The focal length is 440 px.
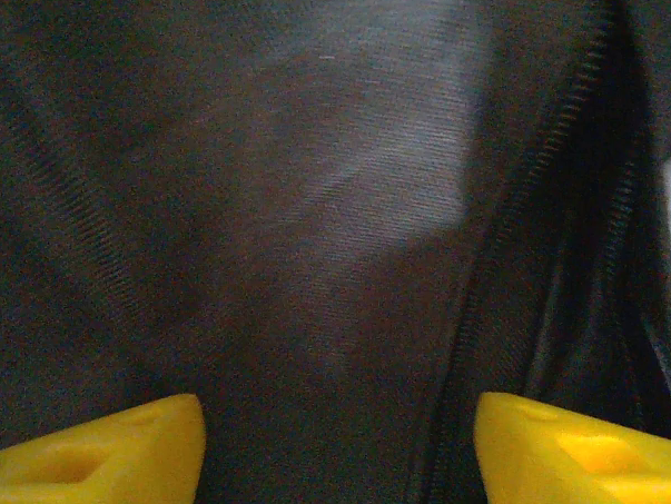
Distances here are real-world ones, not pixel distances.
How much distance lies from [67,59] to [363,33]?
0.065 metres

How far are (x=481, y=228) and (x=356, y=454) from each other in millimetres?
61

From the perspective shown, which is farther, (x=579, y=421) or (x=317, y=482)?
(x=317, y=482)

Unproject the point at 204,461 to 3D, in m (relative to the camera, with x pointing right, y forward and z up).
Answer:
(-0.031, 0.103, -0.050)

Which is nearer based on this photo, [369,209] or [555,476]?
[555,476]

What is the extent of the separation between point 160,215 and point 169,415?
0.142 ft

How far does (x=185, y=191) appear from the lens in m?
0.098

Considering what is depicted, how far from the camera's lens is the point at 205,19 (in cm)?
9.4

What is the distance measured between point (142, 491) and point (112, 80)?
0.081m

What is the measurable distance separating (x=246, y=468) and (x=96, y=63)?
0.098 metres

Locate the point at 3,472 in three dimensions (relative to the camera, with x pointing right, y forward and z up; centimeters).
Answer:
(-4.8, 6.2, -3.2)

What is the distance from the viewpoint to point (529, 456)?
0.070 m

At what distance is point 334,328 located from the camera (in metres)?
0.102

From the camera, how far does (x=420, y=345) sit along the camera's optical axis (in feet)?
0.337

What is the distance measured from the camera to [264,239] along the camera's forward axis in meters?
0.100

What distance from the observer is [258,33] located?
95mm

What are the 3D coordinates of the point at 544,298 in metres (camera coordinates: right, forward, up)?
(0.049, 0.103, -0.011)

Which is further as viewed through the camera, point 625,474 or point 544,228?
point 544,228

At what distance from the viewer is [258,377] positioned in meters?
0.102

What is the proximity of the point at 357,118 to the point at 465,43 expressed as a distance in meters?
0.029

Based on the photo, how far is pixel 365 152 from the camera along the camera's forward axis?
0.099 m
